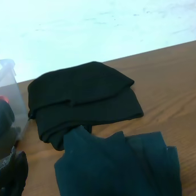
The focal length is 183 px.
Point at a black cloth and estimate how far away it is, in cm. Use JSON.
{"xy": [81, 96], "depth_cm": 37.5}
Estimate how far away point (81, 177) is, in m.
0.23
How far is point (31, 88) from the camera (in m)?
0.41
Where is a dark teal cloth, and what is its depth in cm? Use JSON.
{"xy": [118, 169], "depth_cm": 23.5}
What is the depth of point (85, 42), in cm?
54.1
